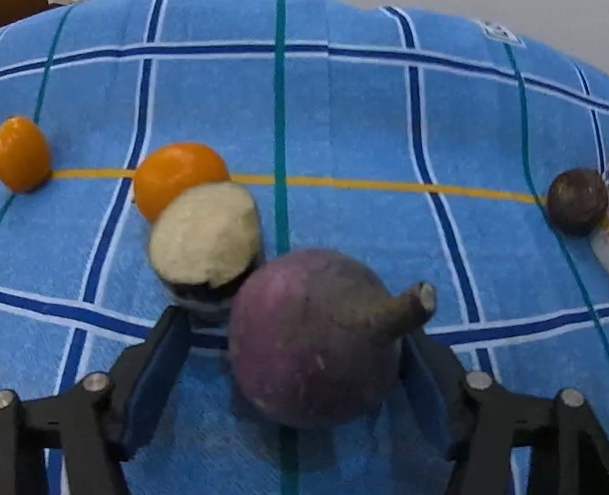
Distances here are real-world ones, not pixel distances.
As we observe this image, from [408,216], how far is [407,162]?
0.127 ft

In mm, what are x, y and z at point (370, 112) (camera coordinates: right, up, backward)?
(37, 73, -179)

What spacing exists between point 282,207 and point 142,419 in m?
0.11

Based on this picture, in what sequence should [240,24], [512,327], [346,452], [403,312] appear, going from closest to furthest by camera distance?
[403,312], [346,452], [512,327], [240,24]

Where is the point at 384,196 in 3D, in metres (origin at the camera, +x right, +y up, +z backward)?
(0.039, 0.024, -0.166)

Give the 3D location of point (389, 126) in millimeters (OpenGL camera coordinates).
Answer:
(47, 66, -181)

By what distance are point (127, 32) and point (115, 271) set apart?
151 millimetres

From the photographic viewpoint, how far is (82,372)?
0.10 m

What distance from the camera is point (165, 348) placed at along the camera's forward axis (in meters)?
0.09

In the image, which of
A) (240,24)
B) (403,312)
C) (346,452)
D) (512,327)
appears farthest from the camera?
(240,24)

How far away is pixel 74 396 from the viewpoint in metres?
0.07

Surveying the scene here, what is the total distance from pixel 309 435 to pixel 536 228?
157mm

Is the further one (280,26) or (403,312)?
(280,26)

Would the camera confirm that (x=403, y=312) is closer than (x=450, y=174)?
Yes

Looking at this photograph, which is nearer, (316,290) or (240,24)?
(316,290)

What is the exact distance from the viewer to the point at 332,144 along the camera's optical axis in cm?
17.8

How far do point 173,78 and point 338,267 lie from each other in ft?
0.50

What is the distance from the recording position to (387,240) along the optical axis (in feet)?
0.49

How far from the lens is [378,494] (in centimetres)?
9.3

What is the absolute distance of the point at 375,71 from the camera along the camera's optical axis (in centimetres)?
17.3

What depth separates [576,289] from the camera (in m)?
0.14

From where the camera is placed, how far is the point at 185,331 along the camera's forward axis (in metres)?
0.11

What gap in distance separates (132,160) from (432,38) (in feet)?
0.61
